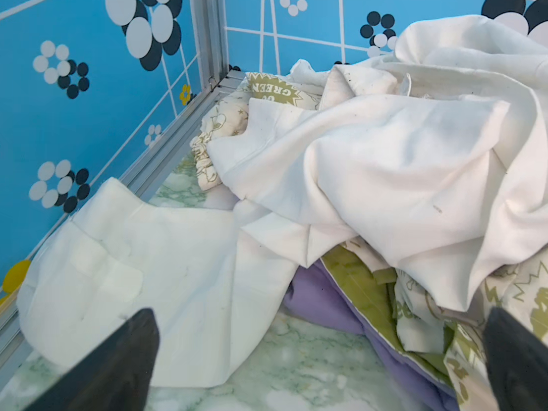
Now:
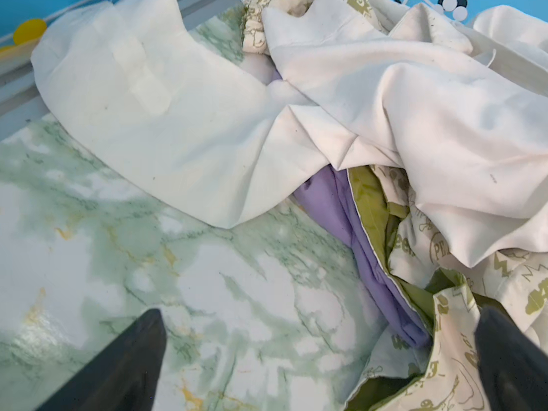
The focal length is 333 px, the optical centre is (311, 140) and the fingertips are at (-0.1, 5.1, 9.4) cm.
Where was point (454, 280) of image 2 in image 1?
[457, 333]
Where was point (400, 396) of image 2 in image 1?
out of view
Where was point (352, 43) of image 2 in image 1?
[285, 135]
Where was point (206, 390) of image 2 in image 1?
out of view
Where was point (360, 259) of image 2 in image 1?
[376, 345]
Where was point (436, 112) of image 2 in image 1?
[360, 169]
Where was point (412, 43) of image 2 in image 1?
[332, 109]
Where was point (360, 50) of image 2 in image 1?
[290, 140]
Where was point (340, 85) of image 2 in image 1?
[286, 180]
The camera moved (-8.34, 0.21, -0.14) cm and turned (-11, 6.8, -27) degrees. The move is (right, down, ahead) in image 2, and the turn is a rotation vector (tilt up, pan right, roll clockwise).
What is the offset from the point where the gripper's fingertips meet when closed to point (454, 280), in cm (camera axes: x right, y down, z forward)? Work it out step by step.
Match in image 1: (457, 333)
Lens distortion: small
Without the rotation = (457, 333) rotated by (11, -6.8, 27) degrees = (326, 283)
Disparity in x = 326 - 454 = -128 px
Pixels from centre = 326 - 311 = 15 px
Depth = (focal length * move right - pixels from centre * move ahead) / disparity = (333 * (-8.34) - 15 * (-0.14)) / (-128) = (-2777.22 - (-2.1)) / (-128) = -2775.12 / (-128) = 21.7 cm
Right of the camera ≈ 9.3 cm
Down from the camera ≈ 8.6 cm
From the fingertips = (right, down, depth) - fingertips = (9.3, 8.6, 21.7) - (-0.1, 5.1, 9.4) = (9.4, 3.5, 12.3) cm
Would the fingertips close on that exact spot? no
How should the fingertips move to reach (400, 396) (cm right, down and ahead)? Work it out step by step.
Match in image 1: out of view, so can't triangulate
Depth ≈ 21.6 cm
Right of the camera ≈ 5.8 cm
Down from the camera ≈ 15.6 cm
From the fingertips = (right, down, depth) - fingertips = (5.8, 15.6, 21.6) - (-0.1, 5.1, 9.4) = (5.9, 10.5, 12.2) cm
Would the fingertips close on that exact spot? no
